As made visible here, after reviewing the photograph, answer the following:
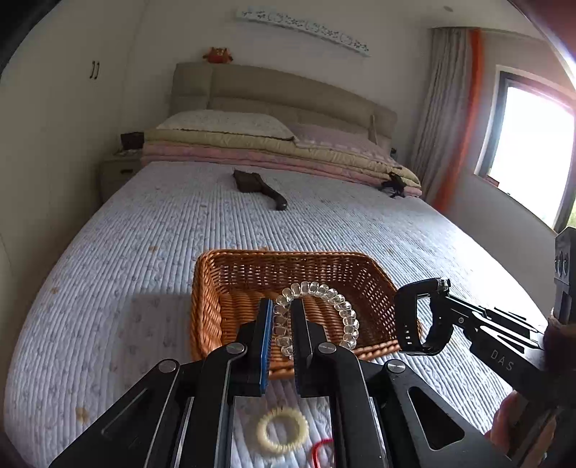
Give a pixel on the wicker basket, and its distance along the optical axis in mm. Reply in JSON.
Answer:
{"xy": [252, 259], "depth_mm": 320}

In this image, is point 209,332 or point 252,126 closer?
point 209,332

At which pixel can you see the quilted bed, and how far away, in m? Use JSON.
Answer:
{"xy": [144, 234], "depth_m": 0.397}

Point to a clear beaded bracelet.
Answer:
(326,293)

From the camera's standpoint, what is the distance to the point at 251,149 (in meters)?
0.992

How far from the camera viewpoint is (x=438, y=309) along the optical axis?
0.135 m

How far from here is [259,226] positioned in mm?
523

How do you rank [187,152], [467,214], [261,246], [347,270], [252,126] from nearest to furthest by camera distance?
[347,270] < [261,246] < [187,152] < [252,126] < [467,214]

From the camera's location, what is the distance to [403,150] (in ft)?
6.350

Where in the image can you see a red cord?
(322,448)

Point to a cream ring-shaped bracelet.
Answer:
[283,430]

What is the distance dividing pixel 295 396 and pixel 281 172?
0.934 metres

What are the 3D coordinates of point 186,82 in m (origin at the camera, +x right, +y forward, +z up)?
(-0.673, 1.126, 1.138)

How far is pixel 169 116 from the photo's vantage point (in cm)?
126.5

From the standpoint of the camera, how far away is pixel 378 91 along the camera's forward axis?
5.055 feet

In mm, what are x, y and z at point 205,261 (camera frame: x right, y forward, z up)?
(-103, 282, -20)

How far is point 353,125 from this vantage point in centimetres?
157.8

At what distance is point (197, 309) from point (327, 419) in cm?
19.2

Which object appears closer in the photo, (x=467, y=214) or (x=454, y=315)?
(x=454, y=315)

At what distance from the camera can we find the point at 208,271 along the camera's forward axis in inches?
11.40

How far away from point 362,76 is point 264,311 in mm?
2145

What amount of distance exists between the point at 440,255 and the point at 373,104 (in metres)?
1.555
